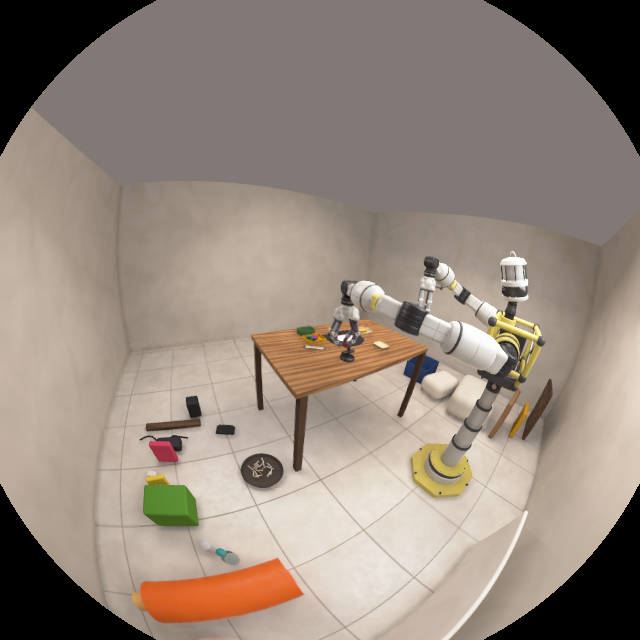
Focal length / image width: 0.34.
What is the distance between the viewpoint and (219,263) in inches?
110.06

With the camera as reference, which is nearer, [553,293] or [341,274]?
[553,293]

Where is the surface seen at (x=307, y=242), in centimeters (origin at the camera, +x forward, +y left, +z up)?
(344.5, 20.8, 129.0)

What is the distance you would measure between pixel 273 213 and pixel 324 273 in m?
1.410

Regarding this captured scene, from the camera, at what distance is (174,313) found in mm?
2636

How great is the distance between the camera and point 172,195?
2073 millimetres

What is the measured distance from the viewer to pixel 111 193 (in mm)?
1370

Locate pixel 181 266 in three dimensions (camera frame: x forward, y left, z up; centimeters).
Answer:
(249.8, 190.7, 73.7)

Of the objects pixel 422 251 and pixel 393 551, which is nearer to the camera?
pixel 393 551

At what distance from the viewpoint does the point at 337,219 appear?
359.2 cm

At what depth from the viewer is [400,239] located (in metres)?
3.606

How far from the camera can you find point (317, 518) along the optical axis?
968mm

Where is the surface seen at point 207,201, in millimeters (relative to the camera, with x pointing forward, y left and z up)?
(2380, 1541, 1623)

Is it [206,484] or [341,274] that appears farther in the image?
[341,274]

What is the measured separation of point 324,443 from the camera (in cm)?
162.4

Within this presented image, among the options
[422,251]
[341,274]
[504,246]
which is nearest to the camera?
[504,246]

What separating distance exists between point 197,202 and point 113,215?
1.202 m

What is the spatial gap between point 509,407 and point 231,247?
3.895 metres

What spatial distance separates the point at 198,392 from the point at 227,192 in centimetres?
261.3

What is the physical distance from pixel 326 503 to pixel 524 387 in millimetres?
2936

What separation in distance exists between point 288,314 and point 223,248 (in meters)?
1.566

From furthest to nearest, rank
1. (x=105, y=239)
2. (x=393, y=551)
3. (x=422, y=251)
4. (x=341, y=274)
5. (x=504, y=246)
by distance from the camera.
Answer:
(x=341, y=274) → (x=422, y=251) → (x=504, y=246) → (x=105, y=239) → (x=393, y=551)

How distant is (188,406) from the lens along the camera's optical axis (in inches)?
61.82
